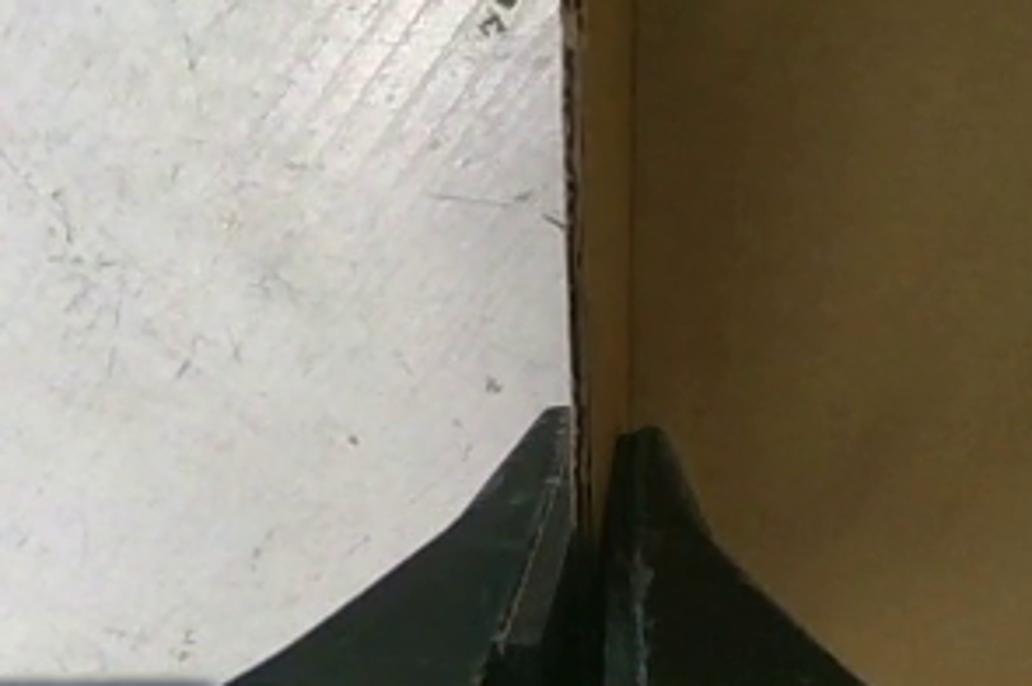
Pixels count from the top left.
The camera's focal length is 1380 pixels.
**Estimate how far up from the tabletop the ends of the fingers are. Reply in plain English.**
The drop is 4.1 centimeters.

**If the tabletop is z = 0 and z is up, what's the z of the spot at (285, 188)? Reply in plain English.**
It's 0.0 centimeters up.

